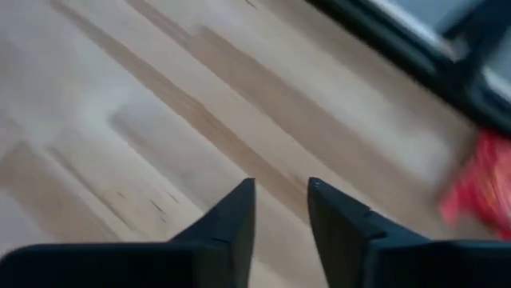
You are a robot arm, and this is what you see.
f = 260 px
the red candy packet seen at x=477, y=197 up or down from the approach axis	down
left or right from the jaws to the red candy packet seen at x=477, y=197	right
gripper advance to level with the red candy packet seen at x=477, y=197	2.4in
